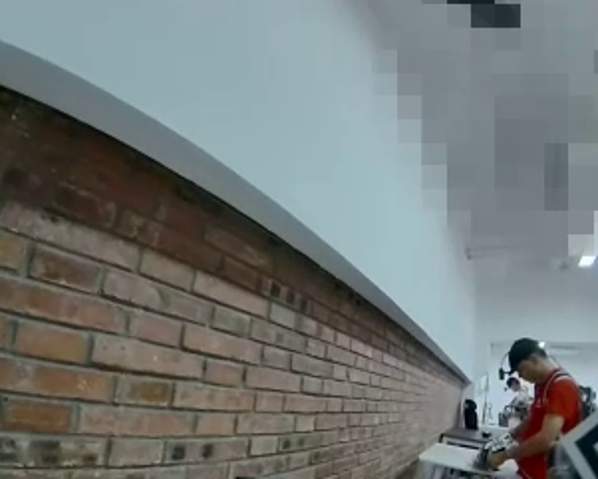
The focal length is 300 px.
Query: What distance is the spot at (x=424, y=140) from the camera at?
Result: approx. 1878 millimeters
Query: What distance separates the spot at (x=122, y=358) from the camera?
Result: approx. 412 millimeters
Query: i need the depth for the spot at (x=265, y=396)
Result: approx. 671 millimeters
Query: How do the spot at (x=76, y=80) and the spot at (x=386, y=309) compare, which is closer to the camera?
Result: the spot at (x=76, y=80)
